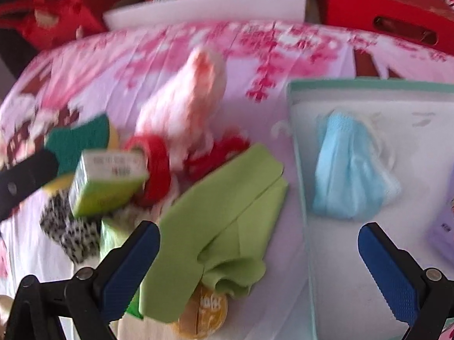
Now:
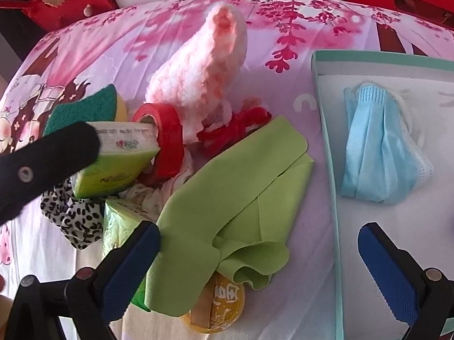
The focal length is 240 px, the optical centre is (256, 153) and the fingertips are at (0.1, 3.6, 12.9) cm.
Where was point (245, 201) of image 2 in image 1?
[226, 221]
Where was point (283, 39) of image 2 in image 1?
[262, 68]
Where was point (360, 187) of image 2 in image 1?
[330, 207]
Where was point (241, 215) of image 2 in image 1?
[223, 234]
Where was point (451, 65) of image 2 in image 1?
[426, 85]
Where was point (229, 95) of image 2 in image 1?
[211, 124]
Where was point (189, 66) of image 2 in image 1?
[174, 102]
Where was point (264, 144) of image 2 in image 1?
[243, 169]
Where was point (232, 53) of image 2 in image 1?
[211, 91]
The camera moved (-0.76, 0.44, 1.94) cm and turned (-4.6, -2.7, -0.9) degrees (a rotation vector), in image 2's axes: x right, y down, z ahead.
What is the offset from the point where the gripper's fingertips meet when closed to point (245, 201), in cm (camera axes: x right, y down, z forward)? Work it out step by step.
Match in image 1: (226, 221)
Lens distortion: small
With the camera's turn undone = (226, 221) rotated by (4.6, 2.7, 0.9) degrees = (237, 200)
Shift in x = 237 − 245 = -8 px, too small to triangulate
Estimated depth ≈ 15.8 cm
Right of the camera = (x − centre x) × depth ÷ focal length = (245 − 256) × 15.8 ÷ 240 = -0.7 cm
Down from the camera = (y − centre y) × depth ÷ focal length = (201 − 153) × 15.8 ÷ 240 = 3.2 cm
Offset = (right, down, depth) − fingertips = (-0.7, 3.2, 15.8) − (0.1, 3.6, 12.9) = (-0.8, -0.4, 2.9) cm
Is that point where the fingertips would close? no
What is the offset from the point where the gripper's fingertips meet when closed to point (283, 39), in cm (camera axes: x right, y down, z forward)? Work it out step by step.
Match in image 1: (262, 68)
Lens distortion: too large to triangulate
Estimated depth ≈ 24.1 cm
Right of the camera ≈ 2.9 cm
Down from the camera ≈ -12.6 cm
Offset = (right, down, depth) − fingertips = (2.9, -12.6, 24.1) − (0.1, 3.6, 12.9) = (2.8, -16.2, 11.2) cm
Is that point where the fingertips would close? no
